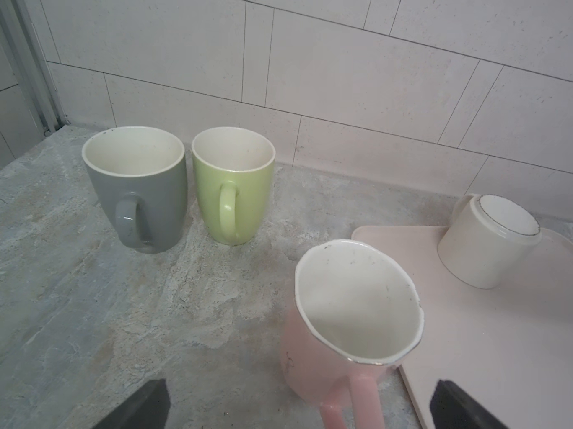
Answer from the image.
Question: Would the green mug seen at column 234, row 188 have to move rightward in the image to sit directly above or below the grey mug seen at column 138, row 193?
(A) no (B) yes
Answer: A

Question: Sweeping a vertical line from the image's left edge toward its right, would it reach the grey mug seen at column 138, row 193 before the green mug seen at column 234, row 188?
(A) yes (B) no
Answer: A

